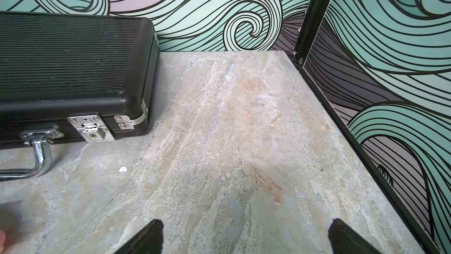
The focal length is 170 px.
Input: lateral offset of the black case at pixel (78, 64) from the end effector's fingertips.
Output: left: 7.8 in
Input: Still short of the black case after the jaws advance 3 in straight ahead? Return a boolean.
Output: true
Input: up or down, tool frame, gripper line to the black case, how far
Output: up: 2.7 in
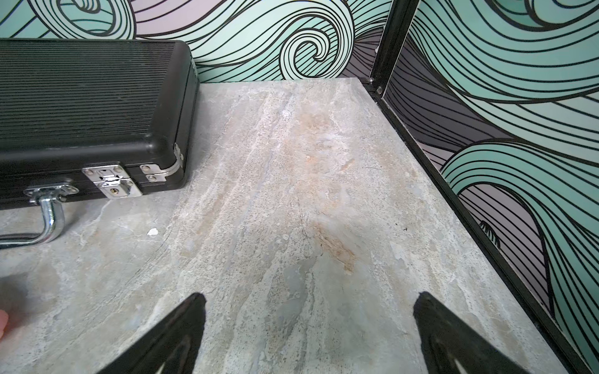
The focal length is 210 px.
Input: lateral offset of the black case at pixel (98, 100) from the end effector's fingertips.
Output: left: 7.8 in
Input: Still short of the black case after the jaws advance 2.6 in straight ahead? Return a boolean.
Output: true
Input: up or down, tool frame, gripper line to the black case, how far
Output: up: 2.6 in
